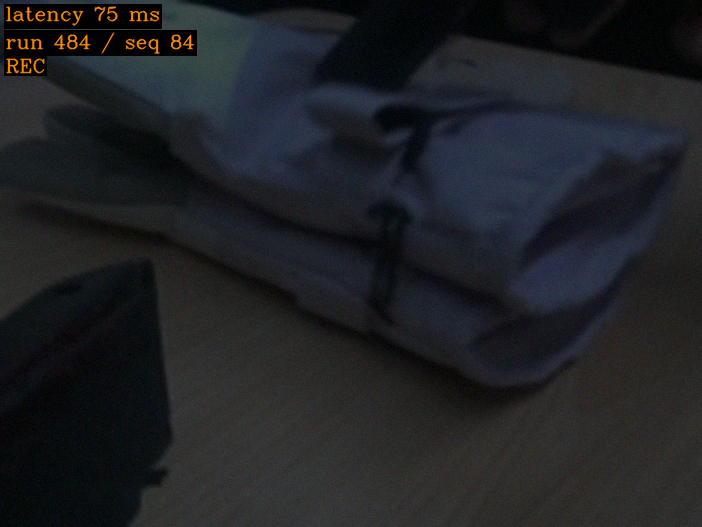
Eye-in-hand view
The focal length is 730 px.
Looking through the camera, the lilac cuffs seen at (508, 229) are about 18.2 cm away.
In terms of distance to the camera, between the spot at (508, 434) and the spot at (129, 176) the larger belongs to the spot at (129, 176).
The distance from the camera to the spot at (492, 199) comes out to 19.1 cm.
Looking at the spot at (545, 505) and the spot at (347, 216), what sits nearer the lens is the spot at (545, 505).
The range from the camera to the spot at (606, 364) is 21.4 cm.
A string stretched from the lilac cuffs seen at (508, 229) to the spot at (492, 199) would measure 1.2 cm.
